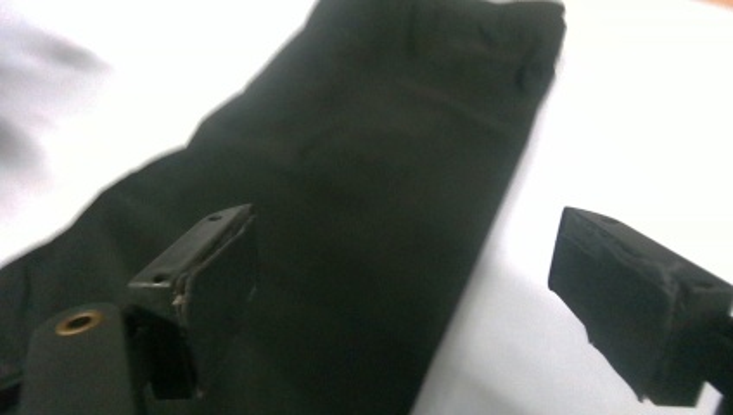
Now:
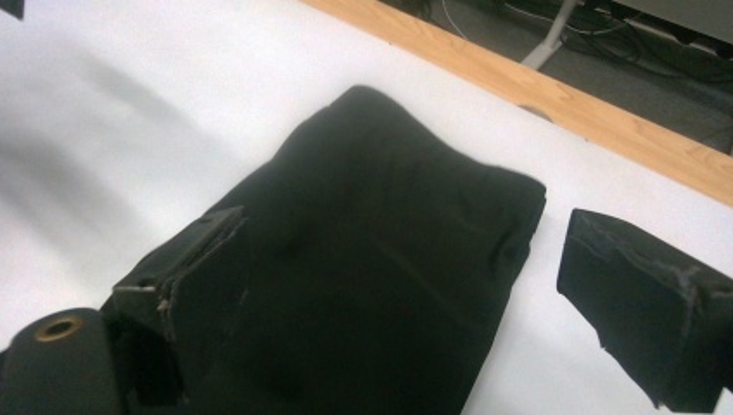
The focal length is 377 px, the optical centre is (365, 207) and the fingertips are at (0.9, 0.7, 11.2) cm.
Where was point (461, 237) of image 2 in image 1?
[487, 64]
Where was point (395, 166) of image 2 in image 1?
[416, 16]
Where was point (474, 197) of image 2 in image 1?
[495, 30]
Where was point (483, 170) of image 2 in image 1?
[501, 6]
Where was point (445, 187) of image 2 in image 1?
[466, 27]
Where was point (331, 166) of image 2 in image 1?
[357, 27]
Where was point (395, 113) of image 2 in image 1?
out of view
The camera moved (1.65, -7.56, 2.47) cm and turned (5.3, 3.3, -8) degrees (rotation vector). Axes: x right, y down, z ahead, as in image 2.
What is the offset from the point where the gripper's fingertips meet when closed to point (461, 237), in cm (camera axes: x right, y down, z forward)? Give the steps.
Same point in image 1: (487, 64)
Lens distortion: small
With the camera's turn undone = (487, 64) rotated by (-5.3, -3.3, 8) degrees = (476, 121)
Parallax in y = 121 - 237 = -116 px
Pixels from centre = 121 - 207 = -86 px
Depth = (focal length * move down - pixels from centre * move ahead) / parallax = (377 * (-7.56) - (-86) * 2.47) / (-116) = (-2850.12 - (-212.42)) / (-116) = -2637.7 / (-116) = 22.7 cm
Right of the camera = (x - centre x) * depth / focal length = (461 - 365) * 22.7 / 377 = 5.8 cm
Down from the camera = (y - centre y) * depth / focal length = (237 - 207) * 22.7 / 377 = 1.8 cm
Offset = (right, down, depth) - fingertips = (5.8, 1.8, 22.7) - (0.9, 0.7, 11.2) = (4.9, 1.1, 11.5) cm
Would the fingertips close on that exact spot? no
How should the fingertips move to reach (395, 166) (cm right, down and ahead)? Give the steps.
Same point in image 1: (416, 16)
Lens distortion: small
With the camera's turn undone = (416, 16) rotated by (-5.3, -3.3, 8) degrees = (415, 66)
Parallax in y = 66 - 166 = -100 px
Pixels from centre = 66 - 207 = -141 px
Depth = (focal length * move down - pixels from centre * move ahead) / parallax = (377 * (-7.56) - (-141) * 2.47) / (-100) = (-2850.12 - (-348.27)) / (-100) = -2501.85 / (-100) = 25.0 cm
Right of the camera = (x - centre x) * depth / focal length = (395 - 365) * 25.0 / 377 = 2.0 cm
Down from the camera = (y - centre y) * depth / focal length = (166 - 207) * 25.0 / 377 = -2.7 cm
Offset = (right, down, depth) - fingertips = (2.0, -2.7, 25.0) - (0.9, 0.7, 11.2) = (1.1, -3.4, 13.8) cm
Would the fingertips close on that exact spot? no
